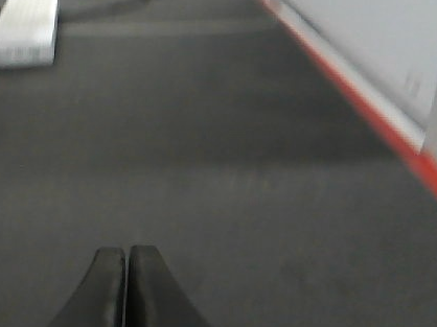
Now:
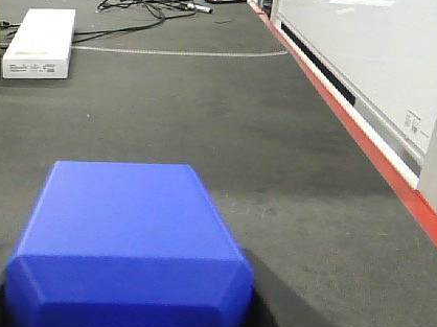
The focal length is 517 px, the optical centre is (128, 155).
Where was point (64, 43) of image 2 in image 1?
[48, 28]
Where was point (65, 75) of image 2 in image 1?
[51, 60]
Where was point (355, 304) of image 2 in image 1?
[368, 274]
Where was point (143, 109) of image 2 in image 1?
[134, 89]
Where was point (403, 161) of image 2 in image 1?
[405, 123]
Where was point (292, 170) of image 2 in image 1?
[291, 141]
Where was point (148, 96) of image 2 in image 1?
[139, 76]
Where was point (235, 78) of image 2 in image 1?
[226, 51]
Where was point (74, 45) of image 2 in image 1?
[59, 29]
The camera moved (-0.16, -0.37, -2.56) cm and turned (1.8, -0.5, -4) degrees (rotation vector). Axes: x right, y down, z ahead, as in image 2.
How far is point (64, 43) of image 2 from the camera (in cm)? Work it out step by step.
Match in image 1: (48, 28)
Lens distortion: small
Without the rotation = (48, 28) rotated by (-1.8, 0.5, 4) degrees = (62, 40)
Shift in y = 40 - 43 = -3 px, too small to triangulate
Depth by eye ≈ 122.2 cm
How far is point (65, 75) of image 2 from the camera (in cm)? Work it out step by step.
Match in image 1: (51, 60)
Lens distortion: small
Without the rotation = (51, 60) rotated by (-1.8, 0.5, 4) degrees = (62, 72)
Shift in x = 62 - 65 = -3 px, too small to triangulate
Depth by eye ≈ 113.1 cm
